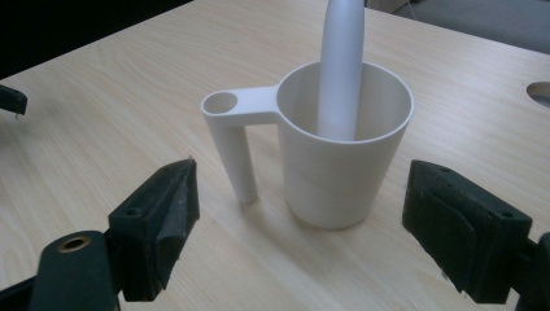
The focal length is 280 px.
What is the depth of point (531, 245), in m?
0.064
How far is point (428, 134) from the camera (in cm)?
26.6
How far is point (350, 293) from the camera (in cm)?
18.1
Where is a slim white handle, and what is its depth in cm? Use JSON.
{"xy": [235, 108], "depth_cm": 15.4}
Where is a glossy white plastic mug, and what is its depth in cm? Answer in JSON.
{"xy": [335, 170], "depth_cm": 15.0}
